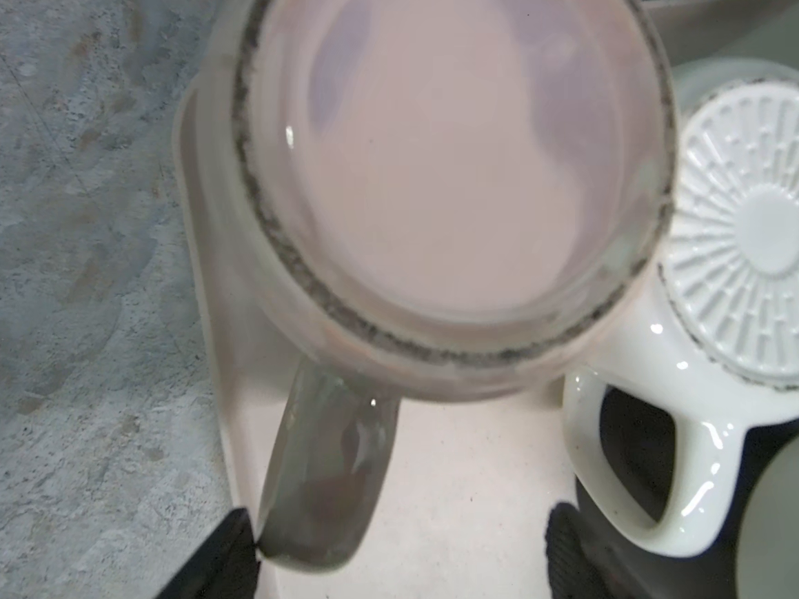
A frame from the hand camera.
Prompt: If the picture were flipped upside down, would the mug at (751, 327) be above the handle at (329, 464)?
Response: No.

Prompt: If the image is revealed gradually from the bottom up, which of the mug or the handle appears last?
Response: The mug.

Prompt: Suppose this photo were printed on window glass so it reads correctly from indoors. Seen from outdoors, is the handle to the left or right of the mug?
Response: Right.

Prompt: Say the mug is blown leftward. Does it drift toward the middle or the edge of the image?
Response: The middle.

